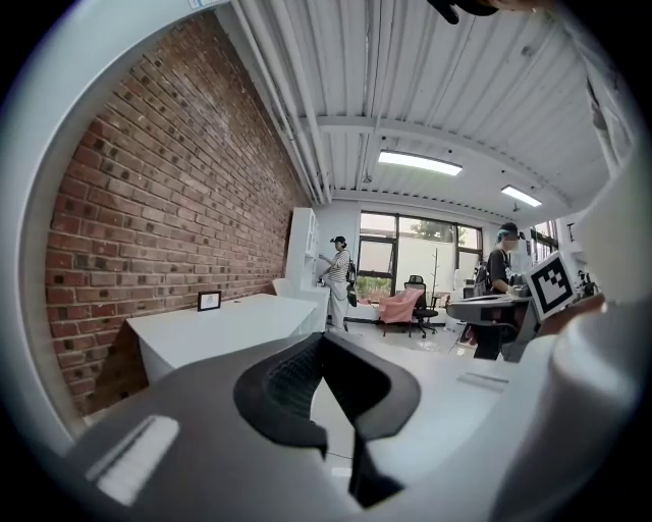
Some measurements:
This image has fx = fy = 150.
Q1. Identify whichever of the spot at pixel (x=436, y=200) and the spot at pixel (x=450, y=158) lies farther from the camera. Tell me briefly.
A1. The spot at pixel (x=436, y=200), it's more distant.

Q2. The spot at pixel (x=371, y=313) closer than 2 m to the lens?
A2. No

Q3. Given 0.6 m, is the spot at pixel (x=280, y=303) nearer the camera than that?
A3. No

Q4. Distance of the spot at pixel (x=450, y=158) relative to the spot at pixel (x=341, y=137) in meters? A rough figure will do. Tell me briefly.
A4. About 1.7 m.

